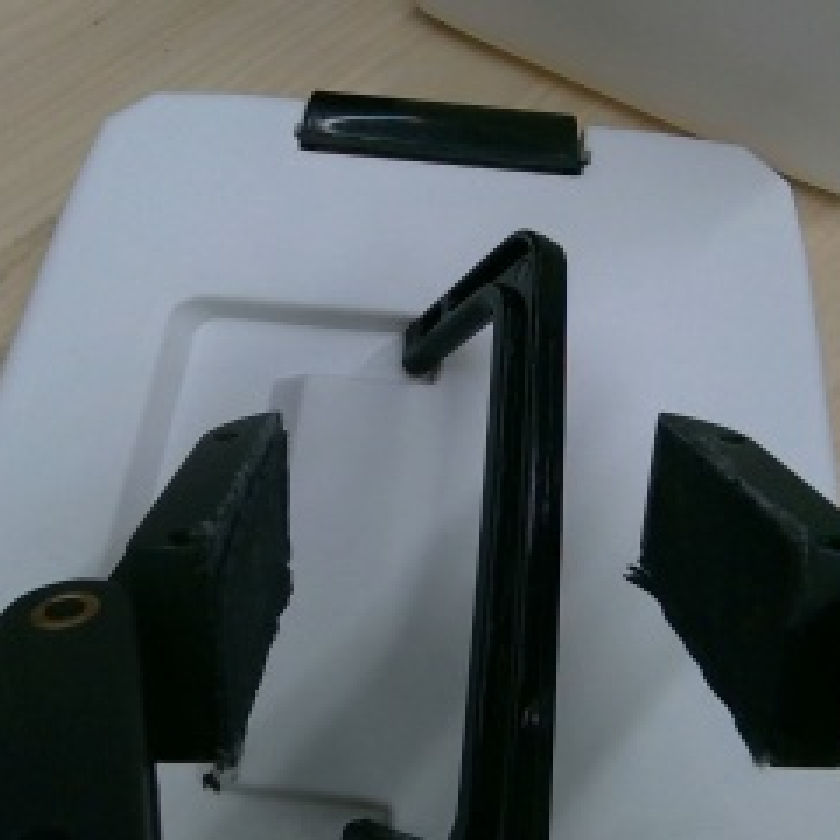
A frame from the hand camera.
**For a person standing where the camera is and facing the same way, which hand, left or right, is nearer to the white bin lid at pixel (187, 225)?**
left

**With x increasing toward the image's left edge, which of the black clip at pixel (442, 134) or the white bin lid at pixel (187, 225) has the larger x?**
the white bin lid

